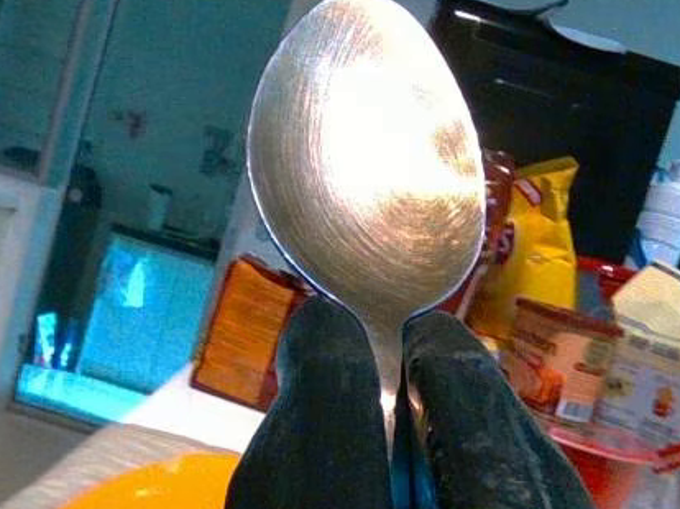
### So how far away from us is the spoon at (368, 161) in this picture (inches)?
5 in.

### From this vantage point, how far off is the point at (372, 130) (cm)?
12 cm.

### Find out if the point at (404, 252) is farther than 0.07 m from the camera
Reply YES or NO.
YES.

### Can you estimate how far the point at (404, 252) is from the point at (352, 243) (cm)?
1 cm.

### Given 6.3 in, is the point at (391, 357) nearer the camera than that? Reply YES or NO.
YES.

